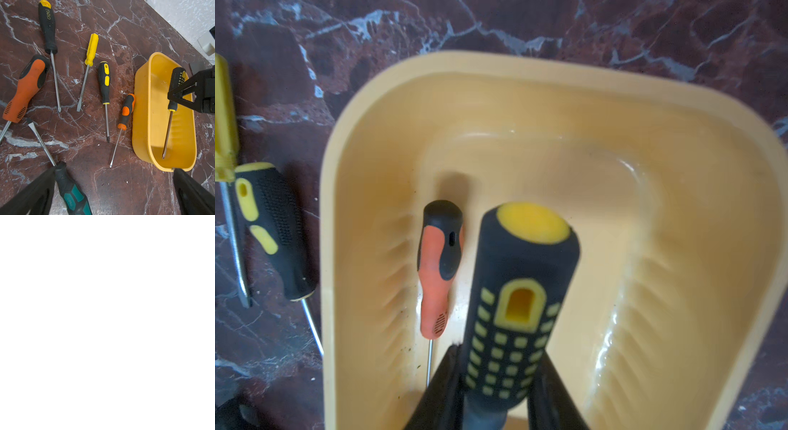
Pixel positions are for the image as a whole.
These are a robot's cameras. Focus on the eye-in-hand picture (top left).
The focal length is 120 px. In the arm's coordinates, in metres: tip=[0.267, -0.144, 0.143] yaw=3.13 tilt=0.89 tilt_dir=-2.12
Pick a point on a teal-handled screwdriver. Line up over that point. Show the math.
Teal-handled screwdriver: pixel (72, 191)
Going straight down, the gripper lands at: (71, 156)
Error right in the image ≈ -0.002 m
Error up in the image ≈ -0.041 m
Image right, in the arm's axes = (cos(yaw), sin(yaw)) = (cos(3.13), sin(3.13)) = (-1.000, 0.012)
Image up, in the arm's axes = (-sin(yaw), cos(yaw)) = (-0.012, -1.000)
Move = error right · image right + error up · image up = -0.002 · (-1.000, 0.012) + (-0.041) · (-0.012, -1.000) = (0.002, 0.041) m
New position = tip + move = (0.267, -0.144) + (0.002, 0.041) = (0.269, -0.103) m
Distance to move = √(0.002² + 0.041²) = 0.041 m
Lined up to begin with (within 0.02 m)? 0.041 ≥ 0.02, so no
